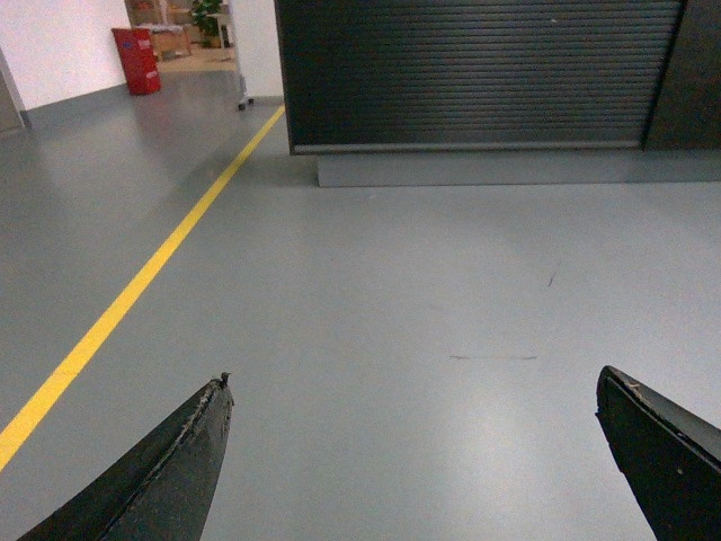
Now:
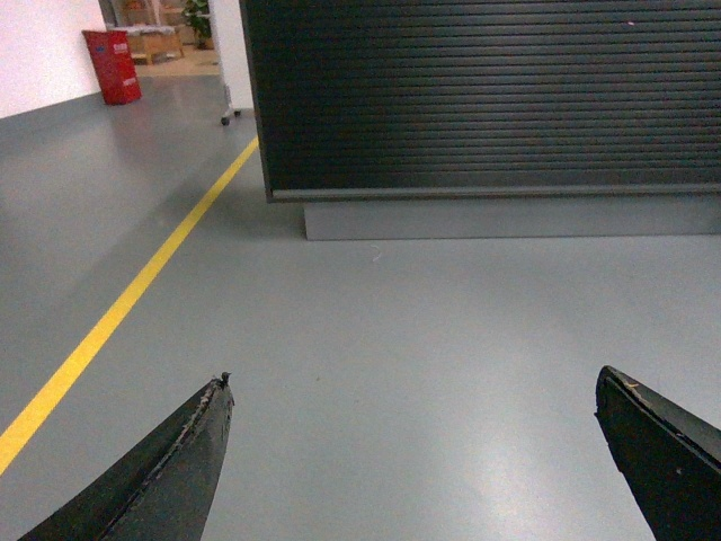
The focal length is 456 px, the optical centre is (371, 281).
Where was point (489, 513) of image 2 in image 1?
[461, 381]
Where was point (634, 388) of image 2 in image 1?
on the gripper
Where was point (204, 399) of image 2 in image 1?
on the gripper
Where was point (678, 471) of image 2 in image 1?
on the gripper
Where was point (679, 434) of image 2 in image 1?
on the gripper
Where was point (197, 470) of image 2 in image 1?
on the gripper
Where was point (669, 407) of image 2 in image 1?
on the gripper
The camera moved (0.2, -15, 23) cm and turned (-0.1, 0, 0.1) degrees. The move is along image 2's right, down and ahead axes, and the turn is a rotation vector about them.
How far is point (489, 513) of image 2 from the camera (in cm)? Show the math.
Same point in image 1: (461, 381)
Lens distortion: small
Without the rotation = (461, 381) rotated by (0.1, 0, -0.1) degrees = (461, 380)
Shift in y = 380 - 513 = -133 px
Pixels from centre = 380 - 281 = 99 px
Depth = (focal length * move down - pixels from centre * move ahead) / shift = (456 * (-15) - 99 * 23) / (-133) = (-6840 - 2277) / (-133) = -9117 / (-133) = 68.5 cm
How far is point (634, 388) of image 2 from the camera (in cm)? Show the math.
Same point in image 1: it moves with the camera, so can't triangulate
Depth by eye: about 8.7 cm
